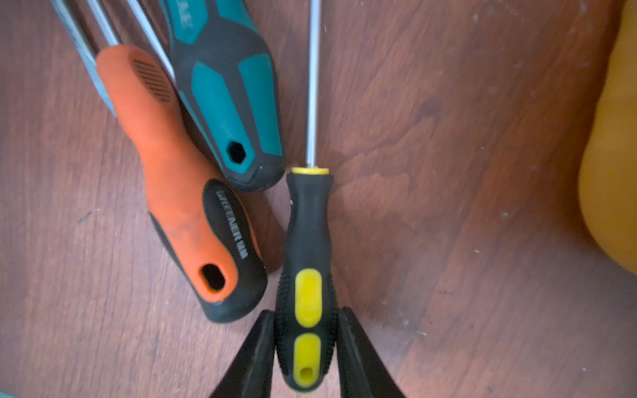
camera range to the point at (x=308, y=29) = 0.09 m
camera depth of the point at (x=441, y=213) = 0.10 m
the point at (x=398, y=135) observed depth = 0.09 m
range to the point at (x=253, y=209) = 0.10 m
camera range to the point at (x=563, y=377) = 0.11 m
straight-line distance the point at (x=308, y=29) to the point at (x=563, y=377) = 0.19 m
